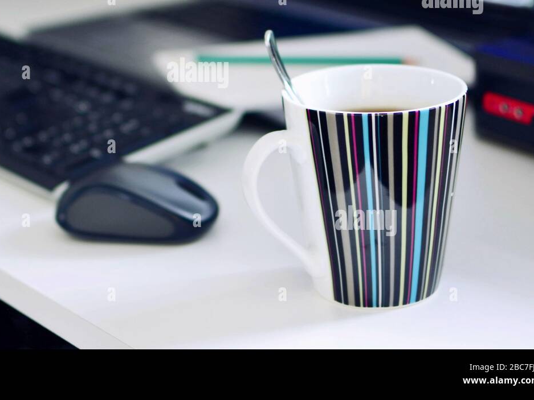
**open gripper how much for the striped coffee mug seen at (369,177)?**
I'd estimate 105 mm.

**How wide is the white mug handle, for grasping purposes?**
I'd estimate 38 mm.

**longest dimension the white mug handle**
Probably 74 mm.

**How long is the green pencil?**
I'd put the green pencil at 147 mm.

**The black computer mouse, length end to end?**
Maybe 90 mm.

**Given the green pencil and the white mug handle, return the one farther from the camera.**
I think the green pencil.

